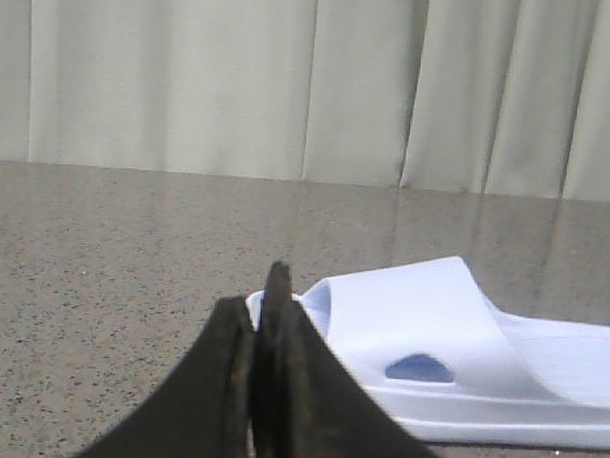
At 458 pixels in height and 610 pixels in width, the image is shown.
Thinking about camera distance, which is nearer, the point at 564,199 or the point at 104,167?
the point at 104,167

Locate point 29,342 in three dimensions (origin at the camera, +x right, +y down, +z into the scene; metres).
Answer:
(-0.149, 0.061, 0.345)

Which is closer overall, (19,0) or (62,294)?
(62,294)

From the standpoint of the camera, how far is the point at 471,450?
0.992 ft

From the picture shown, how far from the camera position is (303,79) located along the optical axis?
0.71 m

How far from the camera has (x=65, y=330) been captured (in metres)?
0.36

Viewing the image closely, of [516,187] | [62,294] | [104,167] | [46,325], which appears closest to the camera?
[46,325]

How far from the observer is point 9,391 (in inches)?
11.87

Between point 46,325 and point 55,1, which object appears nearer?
point 46,325

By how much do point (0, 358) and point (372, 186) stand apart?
508 mm

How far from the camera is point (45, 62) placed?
2.232 ft

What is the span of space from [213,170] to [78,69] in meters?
0.19

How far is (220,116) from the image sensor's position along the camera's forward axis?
28.39 inches

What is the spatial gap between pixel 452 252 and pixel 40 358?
1.170 feet

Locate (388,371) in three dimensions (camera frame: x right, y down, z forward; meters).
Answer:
(0.038, 0.066, 0.305)

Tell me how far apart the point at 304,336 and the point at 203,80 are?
639 mm

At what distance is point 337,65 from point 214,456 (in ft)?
2.21

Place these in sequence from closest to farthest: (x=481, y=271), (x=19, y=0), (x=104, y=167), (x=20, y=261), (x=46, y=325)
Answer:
(x=46, y=325)
(x=20, y=261)
(x=481, y=271)
(x=19, y=0)
(x=104, y=167)

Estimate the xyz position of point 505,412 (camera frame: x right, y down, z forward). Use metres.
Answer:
(0.089, 0.082, 0.302)

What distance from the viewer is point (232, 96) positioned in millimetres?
714

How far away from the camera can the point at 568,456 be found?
30.6 cm

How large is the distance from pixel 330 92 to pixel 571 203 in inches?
12.23

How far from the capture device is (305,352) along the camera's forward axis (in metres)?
0.10
